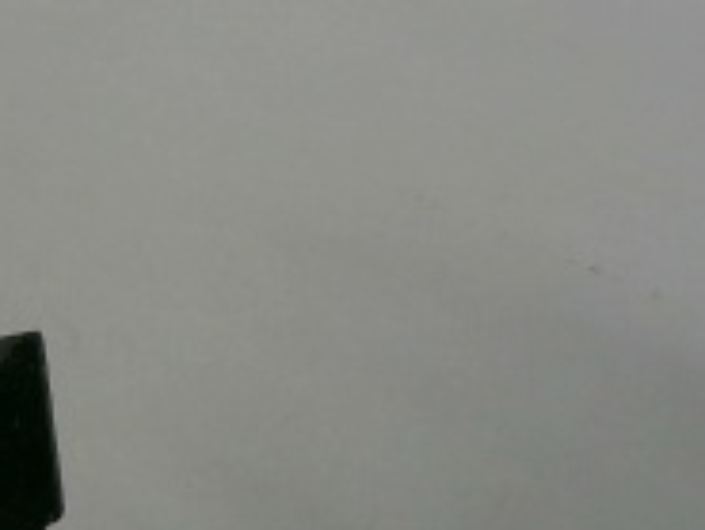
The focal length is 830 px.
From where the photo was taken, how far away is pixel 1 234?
20.4 cm

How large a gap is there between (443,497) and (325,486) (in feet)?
0.072

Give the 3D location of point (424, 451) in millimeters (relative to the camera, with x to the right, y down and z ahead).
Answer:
(14, 36, 157)

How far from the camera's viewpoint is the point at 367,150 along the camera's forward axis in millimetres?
222

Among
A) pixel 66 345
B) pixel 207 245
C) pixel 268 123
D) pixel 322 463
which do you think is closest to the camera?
pixel 322 463

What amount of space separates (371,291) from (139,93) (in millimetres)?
103

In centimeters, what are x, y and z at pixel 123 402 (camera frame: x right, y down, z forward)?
(-4.6, 2.8, 16.8)

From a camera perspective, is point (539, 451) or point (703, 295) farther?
point (703, 295)

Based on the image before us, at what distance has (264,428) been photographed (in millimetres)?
162

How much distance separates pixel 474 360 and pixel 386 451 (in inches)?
1.13

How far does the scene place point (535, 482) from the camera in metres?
0.152

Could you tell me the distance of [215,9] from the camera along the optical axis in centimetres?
27.6

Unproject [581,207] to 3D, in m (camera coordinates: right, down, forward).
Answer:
(0.056, -0.014, 0.204)

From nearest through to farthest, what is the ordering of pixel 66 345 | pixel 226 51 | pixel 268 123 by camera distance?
pixel 66 345 → pixel 268 123 → pixel 226 51

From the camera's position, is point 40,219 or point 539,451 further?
point 40,219

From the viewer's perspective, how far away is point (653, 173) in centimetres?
21.2

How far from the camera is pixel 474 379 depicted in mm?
169

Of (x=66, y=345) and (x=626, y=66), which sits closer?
(x=66, y=345)

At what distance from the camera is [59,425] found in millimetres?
164

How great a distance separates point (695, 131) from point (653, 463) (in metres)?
0.107

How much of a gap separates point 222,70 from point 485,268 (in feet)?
0.357

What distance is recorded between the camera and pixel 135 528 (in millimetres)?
148

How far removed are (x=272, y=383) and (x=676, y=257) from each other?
0.320 feet
